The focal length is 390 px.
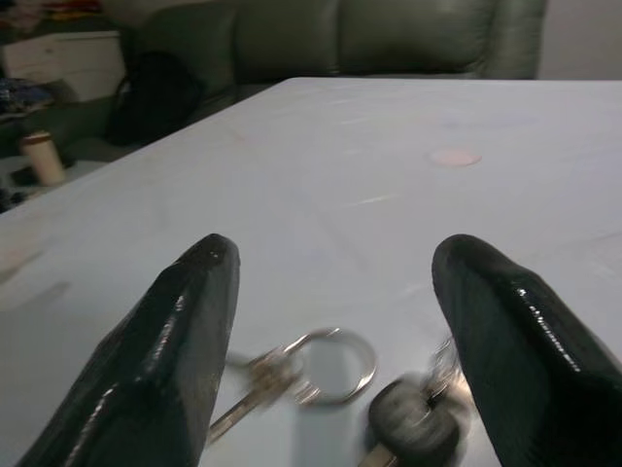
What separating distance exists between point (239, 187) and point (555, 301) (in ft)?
1.012

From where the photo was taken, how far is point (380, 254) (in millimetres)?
244

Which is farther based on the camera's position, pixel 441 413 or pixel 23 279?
pixel 23 279

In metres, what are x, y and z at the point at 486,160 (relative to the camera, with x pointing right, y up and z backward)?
(0.170, 0.069, -0.378)

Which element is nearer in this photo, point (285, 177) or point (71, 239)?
point (71, 239)

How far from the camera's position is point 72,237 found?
0.299 m

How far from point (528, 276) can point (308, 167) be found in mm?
326

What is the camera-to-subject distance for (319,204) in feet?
1.032

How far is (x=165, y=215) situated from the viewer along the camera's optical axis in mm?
316

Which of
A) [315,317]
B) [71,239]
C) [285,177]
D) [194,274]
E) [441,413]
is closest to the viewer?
[194,274]

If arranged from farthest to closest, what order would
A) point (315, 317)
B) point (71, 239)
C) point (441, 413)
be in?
point (71, 239) > point (315, 317) > point (441, 413)

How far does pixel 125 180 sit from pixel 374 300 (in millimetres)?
302

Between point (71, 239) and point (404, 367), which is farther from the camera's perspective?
point (71, 239)

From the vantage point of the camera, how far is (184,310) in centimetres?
6.7

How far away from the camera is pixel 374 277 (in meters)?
0.223

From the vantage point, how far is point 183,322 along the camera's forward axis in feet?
0.214

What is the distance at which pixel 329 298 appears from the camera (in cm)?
21.1

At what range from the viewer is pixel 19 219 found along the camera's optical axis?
13.32 inches

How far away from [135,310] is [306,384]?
11.8cm

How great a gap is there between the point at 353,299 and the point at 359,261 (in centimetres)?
3.6

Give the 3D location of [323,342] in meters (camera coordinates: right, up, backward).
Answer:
(0.006, -0.052, -0.186)

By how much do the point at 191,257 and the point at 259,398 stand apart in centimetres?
10.3

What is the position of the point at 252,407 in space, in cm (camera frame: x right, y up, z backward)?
(-2.4, -7.1, -16.1)
